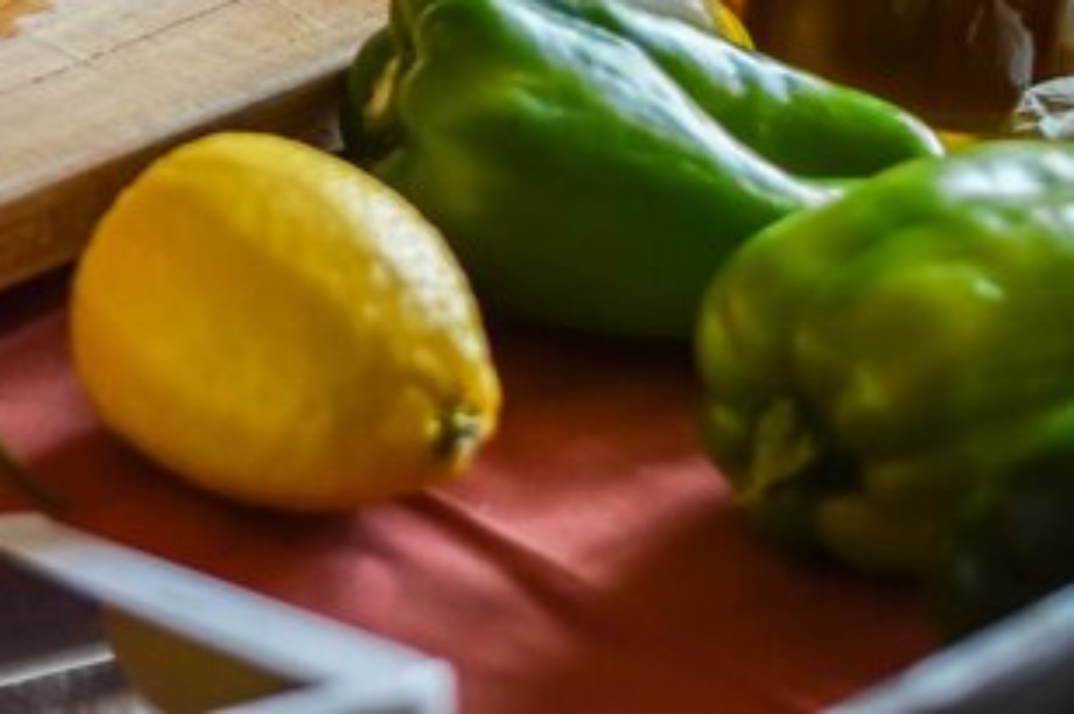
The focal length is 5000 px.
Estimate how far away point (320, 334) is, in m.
1.05
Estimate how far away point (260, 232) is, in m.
1.06
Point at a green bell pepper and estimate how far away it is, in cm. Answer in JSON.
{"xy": [589, 138], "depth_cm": 111.1}
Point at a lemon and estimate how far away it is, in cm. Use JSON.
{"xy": [281, 327], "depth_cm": 105.3}
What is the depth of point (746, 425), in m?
1.06
